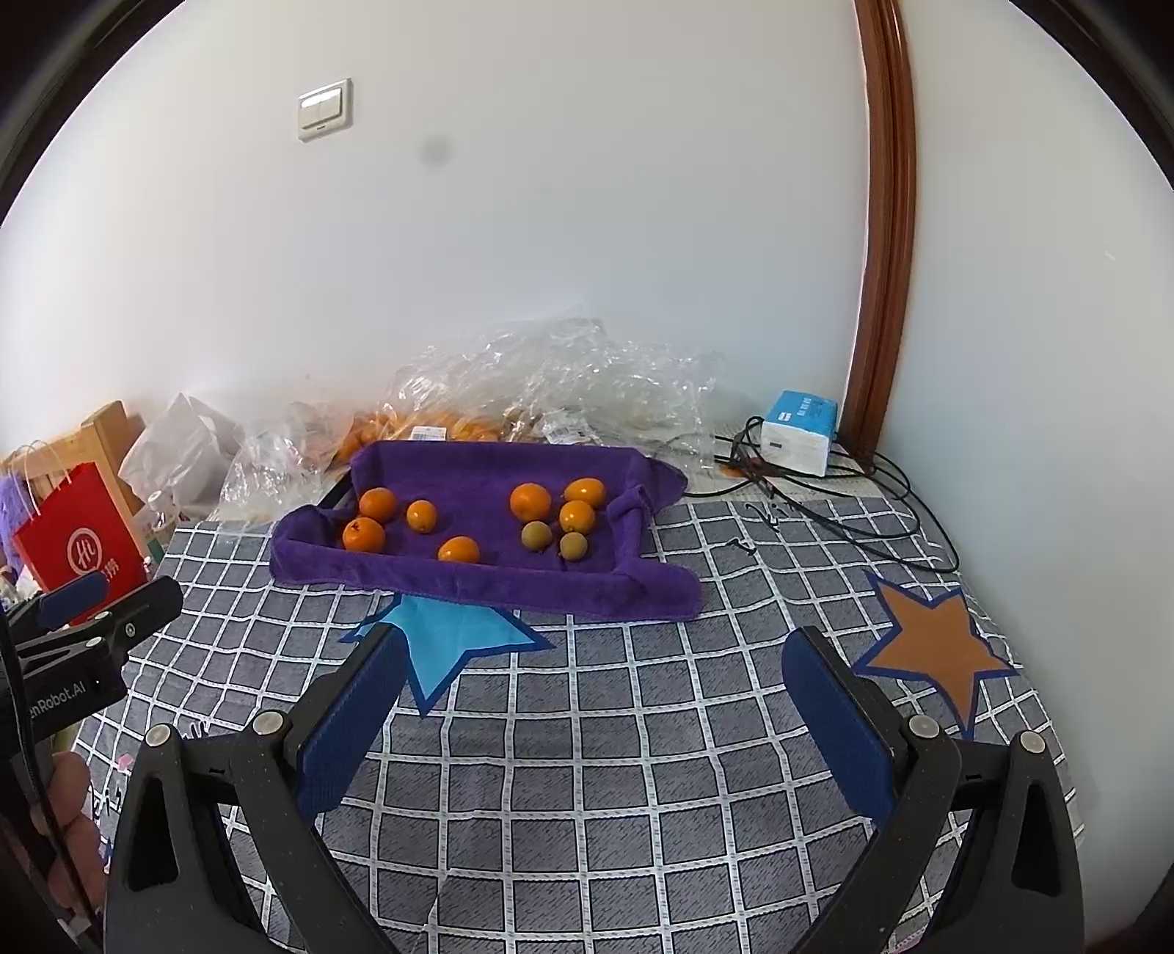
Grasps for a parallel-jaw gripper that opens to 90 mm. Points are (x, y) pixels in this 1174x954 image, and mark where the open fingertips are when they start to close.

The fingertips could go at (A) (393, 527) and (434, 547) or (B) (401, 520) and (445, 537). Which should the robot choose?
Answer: B

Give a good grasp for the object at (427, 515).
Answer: [[400, 528], [450, 527]]

